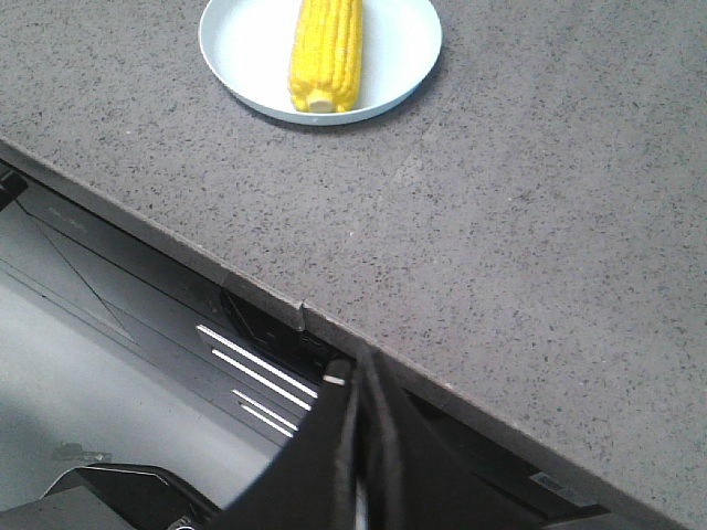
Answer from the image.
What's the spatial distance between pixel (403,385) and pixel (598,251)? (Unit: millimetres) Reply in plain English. The 3D distance between pixel (403,385) and pixel (598,251) comes to 150 millimeters.
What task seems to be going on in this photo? Possibly moving toy food on a tabletop
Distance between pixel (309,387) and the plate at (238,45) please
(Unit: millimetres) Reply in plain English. The direct distance between pixel (309,387) and the plate at (238,45) works out to 296 millimeters.
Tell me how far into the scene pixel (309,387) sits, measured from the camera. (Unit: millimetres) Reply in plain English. The scene depth at pixel (309,387) is 496 millimeters.
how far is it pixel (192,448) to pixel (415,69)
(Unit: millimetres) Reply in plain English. A straight line from pixel (192,448) to pixel (415,69) would be 946 millimeters long.
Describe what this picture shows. A yellow toy corn cob lies on a pale round plate on a speckled grey tabletop, with dark, blurry equipment at the bottom of the view.
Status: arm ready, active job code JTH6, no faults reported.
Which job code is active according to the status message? JTH6
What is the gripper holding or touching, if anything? Nothing visible
